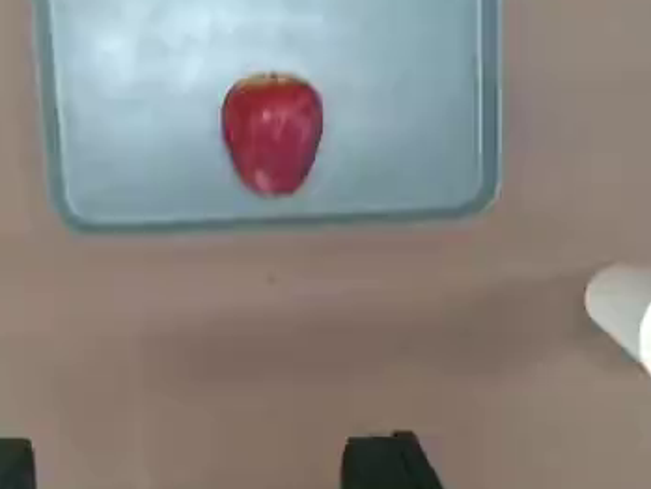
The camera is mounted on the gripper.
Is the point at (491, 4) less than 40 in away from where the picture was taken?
yes

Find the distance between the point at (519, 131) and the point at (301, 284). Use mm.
208 mm

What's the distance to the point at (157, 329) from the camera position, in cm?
57.6 cm

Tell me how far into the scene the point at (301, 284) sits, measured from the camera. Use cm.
58.3 cm

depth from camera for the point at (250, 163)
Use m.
0.498 m

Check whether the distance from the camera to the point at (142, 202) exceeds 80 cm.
no

